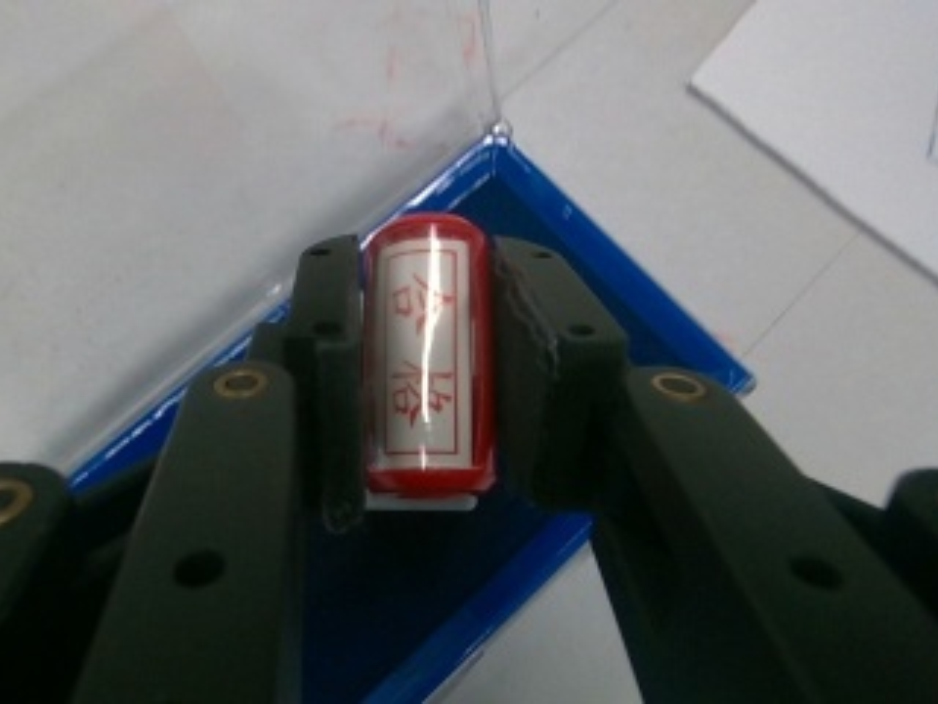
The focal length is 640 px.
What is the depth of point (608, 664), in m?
0.14
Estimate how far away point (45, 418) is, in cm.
15.5
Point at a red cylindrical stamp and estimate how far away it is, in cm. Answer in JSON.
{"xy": [426, 359], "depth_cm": 10.3}
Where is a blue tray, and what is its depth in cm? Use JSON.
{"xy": [640, 315], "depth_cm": 14.5}
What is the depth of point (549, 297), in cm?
9.2
